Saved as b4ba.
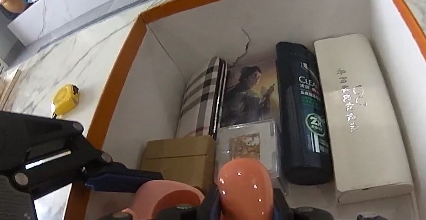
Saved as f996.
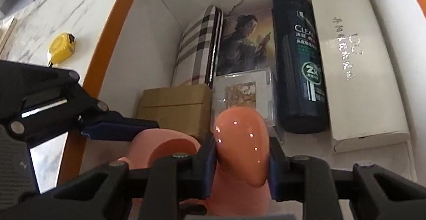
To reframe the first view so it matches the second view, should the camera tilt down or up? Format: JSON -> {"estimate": "down"}
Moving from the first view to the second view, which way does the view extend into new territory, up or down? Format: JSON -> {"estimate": "down"}
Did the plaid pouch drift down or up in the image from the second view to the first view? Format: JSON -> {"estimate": "down"}
